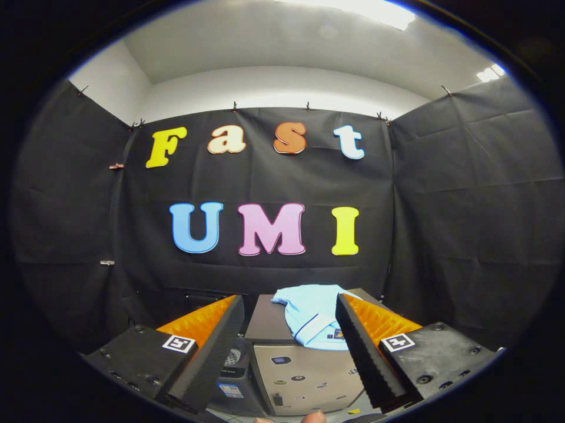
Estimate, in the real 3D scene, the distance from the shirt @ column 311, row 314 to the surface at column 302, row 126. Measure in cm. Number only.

121.3

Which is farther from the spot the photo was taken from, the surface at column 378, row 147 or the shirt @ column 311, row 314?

surface at column 378, row 147

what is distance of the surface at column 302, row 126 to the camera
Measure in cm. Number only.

117.0

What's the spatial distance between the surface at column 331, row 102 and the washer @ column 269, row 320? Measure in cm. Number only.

183.4

